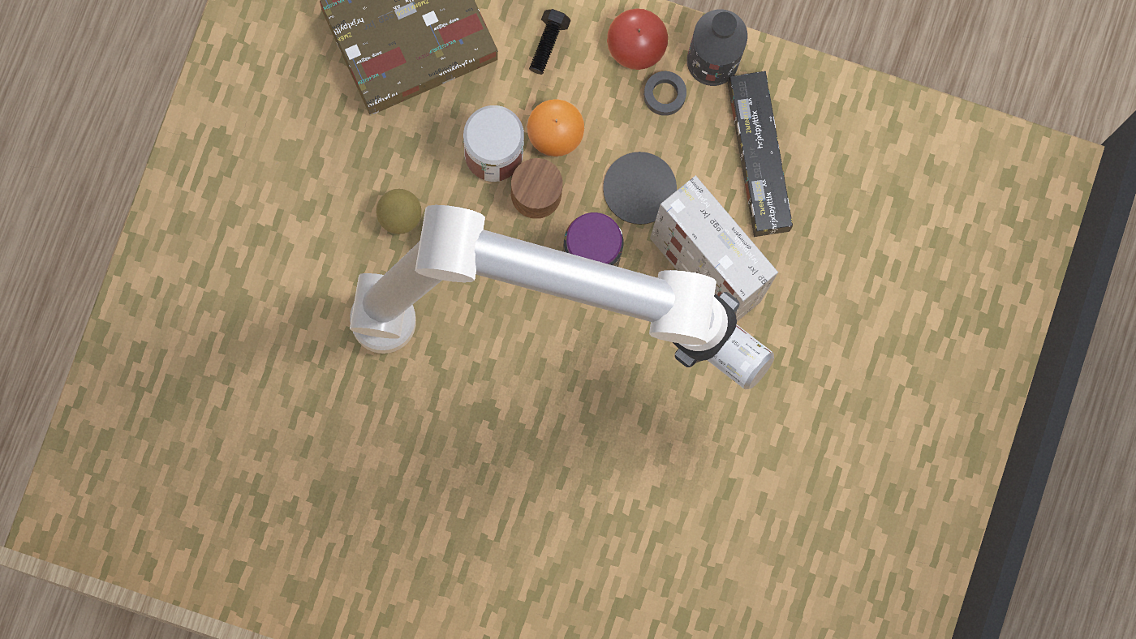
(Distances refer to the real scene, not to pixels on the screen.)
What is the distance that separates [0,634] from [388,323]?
1071mm

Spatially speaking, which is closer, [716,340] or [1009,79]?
[716,340]

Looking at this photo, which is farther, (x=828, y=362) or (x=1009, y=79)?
(x=1009, y=79)

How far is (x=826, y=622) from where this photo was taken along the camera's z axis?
3.293 meters

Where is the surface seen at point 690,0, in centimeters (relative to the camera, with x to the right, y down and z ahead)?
(18.8, -49.1, 411.0)

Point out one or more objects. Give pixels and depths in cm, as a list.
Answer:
- bottle (716, 47): 325.8 cm
- cylinder (536, 188): 330.3 cm

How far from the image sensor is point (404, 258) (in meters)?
2.894

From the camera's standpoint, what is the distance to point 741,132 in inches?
131.81

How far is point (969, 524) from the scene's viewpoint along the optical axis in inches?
130.57

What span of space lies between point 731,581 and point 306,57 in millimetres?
851

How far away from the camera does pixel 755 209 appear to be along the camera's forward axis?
10.934 feet

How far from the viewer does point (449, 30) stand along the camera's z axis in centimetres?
334.9

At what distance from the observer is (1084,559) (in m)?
3.990

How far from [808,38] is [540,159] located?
3.028 feet

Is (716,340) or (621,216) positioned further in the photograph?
(621,216)

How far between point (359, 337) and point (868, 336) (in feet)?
2.089

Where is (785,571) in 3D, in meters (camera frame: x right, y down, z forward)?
(0.268, 0.311, 3.301)

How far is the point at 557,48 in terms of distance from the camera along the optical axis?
339.8cm
